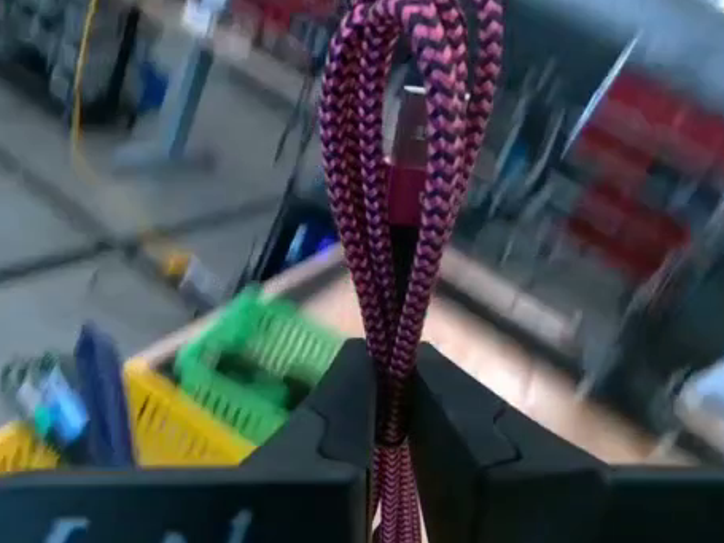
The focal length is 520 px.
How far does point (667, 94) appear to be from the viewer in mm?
3432

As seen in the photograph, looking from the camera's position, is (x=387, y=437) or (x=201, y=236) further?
(x=201, y=236)

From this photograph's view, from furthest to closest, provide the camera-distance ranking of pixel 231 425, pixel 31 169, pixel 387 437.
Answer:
pixel 31 169 → pixel 231 425 → pixel 387 437

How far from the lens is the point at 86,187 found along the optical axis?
216.5cm

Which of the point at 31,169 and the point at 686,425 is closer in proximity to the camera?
the point at 686,425

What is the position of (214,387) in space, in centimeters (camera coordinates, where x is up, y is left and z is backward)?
(-6.8, 8.7, -29.8)

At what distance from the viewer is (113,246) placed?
6.281 feet

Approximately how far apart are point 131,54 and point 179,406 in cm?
293.3

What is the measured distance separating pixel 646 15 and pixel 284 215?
327.5 cm

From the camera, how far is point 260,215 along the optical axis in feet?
8.85

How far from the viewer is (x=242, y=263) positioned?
2.24m

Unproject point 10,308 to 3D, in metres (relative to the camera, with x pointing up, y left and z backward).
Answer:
(-0.105, 1.009, -1.428)

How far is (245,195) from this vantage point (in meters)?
2.85

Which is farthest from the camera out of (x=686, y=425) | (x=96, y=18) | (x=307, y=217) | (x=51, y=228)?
(x=96, y=18)

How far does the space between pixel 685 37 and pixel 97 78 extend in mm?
3525

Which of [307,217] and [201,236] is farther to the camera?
[201,236]

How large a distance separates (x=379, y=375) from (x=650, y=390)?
2.063 ft

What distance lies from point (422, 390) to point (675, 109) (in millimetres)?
4079

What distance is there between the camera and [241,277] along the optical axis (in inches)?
81.42

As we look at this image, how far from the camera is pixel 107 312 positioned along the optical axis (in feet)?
5.26

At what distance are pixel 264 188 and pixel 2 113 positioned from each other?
133.4 cm

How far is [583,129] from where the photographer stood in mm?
3671

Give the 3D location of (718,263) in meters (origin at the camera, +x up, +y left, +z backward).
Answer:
(0.008, -0.374, -0.549)
